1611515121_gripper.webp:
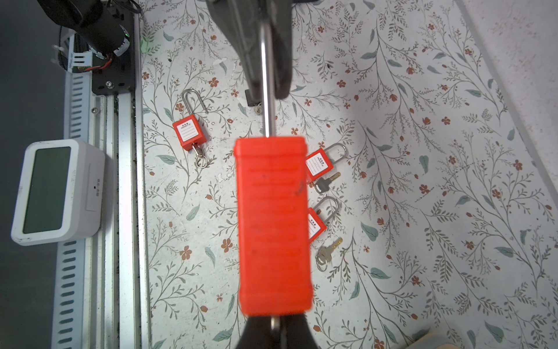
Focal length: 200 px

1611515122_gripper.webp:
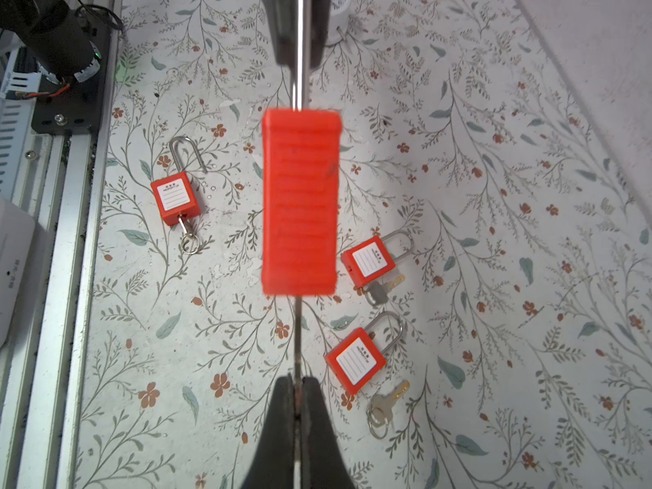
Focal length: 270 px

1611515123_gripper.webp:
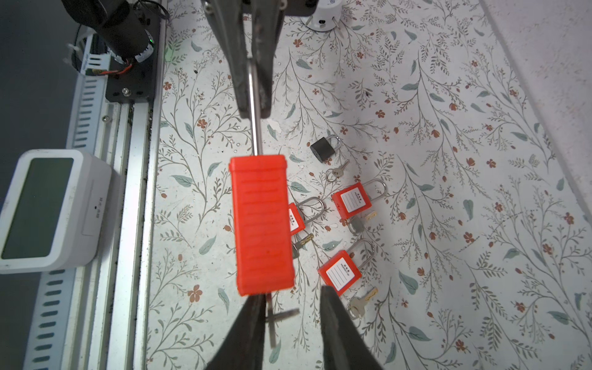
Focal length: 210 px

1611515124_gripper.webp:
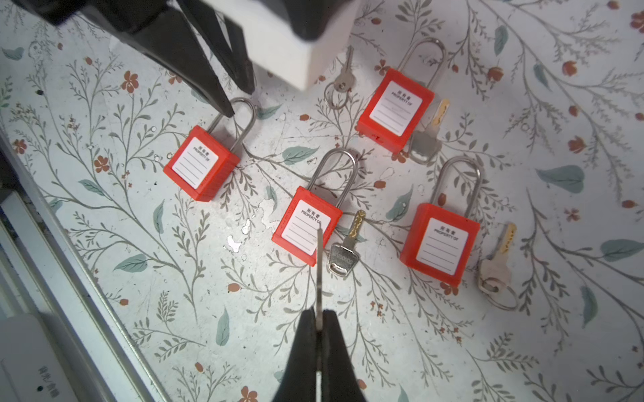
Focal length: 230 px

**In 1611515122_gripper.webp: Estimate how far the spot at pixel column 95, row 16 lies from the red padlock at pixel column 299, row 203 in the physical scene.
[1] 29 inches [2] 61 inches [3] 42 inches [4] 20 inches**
4

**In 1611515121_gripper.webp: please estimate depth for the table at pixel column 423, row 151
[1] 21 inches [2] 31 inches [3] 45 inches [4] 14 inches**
4

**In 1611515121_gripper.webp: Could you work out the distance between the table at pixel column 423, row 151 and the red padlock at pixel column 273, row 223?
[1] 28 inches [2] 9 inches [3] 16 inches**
3

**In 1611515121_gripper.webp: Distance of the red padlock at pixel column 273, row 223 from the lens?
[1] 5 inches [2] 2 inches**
2

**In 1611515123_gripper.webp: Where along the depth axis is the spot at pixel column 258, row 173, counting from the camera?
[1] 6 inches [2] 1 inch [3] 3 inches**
3

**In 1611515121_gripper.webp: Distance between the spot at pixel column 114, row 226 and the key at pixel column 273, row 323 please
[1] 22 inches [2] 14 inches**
2

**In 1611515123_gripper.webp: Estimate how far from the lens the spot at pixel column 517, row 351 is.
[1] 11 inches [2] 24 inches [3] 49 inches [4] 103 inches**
1

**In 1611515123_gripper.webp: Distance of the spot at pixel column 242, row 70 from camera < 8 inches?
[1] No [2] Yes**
2

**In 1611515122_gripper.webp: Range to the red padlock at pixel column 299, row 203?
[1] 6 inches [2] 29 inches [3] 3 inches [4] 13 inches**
3

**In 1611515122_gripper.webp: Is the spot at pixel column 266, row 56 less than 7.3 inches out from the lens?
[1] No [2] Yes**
1

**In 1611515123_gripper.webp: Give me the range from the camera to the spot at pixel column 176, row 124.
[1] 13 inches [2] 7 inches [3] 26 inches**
1

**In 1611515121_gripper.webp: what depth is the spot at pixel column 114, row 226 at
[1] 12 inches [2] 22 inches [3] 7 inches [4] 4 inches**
1

